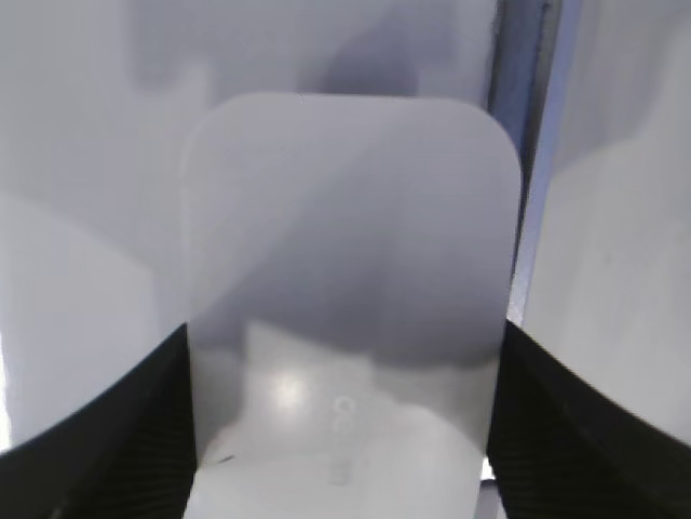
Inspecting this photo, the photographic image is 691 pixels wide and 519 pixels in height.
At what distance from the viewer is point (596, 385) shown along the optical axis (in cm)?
16.9

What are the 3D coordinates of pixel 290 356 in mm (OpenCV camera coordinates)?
(-11, 22, 102)

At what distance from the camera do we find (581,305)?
161 millimetres

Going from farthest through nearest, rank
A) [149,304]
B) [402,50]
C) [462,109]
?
[149,304] → [402,50] → [462,109]

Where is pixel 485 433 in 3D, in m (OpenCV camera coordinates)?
(0.028, 0.039, 0.108)

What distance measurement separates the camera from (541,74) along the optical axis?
0.443 feet

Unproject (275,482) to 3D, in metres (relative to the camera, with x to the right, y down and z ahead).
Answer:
(-0.015, 0.050, 0.110)

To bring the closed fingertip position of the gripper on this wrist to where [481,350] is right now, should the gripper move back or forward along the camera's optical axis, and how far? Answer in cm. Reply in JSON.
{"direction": "back", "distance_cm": 1.9}

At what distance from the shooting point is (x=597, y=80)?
0.467 ft

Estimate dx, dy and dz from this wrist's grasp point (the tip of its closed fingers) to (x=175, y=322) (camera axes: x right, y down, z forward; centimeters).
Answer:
(-5.0, -0.1, 3.5)

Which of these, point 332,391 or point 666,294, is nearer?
point 332,391

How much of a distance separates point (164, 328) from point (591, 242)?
0.419ft

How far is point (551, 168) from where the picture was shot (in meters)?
0.147

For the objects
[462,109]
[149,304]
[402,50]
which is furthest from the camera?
[149,304]

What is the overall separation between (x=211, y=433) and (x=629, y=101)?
5.26 inches

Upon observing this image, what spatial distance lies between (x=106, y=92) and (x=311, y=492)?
0.356 ft

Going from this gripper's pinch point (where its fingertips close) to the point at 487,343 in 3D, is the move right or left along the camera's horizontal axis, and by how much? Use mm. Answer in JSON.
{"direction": "right", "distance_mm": 28}

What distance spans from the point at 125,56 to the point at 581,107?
0.120 metres

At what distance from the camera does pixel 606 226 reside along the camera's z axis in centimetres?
15.4

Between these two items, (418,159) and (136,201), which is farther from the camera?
(136,201)

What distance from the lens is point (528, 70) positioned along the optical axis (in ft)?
0.434

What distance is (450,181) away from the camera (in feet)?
0.307

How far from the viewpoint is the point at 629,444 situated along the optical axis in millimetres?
71

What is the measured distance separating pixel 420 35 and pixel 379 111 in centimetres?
5.0

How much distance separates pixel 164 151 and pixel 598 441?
11.8cm

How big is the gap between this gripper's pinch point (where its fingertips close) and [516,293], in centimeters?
6.0

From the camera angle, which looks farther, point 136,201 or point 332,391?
point 136,201
